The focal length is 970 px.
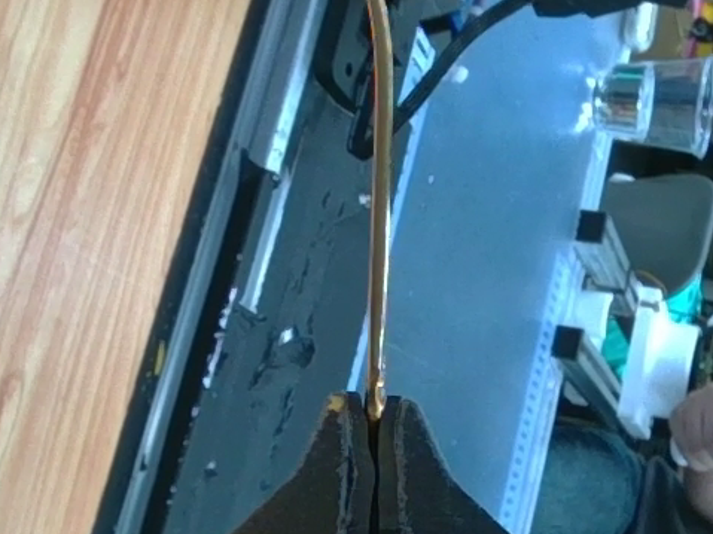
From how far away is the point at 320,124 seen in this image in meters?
0.423

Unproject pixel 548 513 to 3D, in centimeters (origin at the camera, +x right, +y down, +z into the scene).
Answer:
(20.7, 26.7, 102.9)

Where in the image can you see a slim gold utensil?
(378, 92)

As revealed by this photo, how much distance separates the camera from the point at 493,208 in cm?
65.2

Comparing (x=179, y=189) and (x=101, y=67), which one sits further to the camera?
(x=179, y=189)

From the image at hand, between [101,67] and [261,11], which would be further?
[261,11]

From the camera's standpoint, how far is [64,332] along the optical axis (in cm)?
29.9

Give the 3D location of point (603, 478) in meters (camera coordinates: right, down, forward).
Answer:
(0.281, 0.241, 1.084)

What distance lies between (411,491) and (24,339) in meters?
0.209

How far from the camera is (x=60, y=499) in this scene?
30.8 centimetres

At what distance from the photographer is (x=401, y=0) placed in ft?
1.473

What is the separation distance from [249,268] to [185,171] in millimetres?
58

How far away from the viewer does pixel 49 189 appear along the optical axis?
0.286 metres

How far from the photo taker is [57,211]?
0.952ft

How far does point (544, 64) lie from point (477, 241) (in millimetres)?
163

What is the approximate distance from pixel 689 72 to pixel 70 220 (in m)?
0.655

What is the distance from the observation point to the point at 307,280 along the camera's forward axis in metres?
0.428

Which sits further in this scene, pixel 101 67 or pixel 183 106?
pixel 183 106
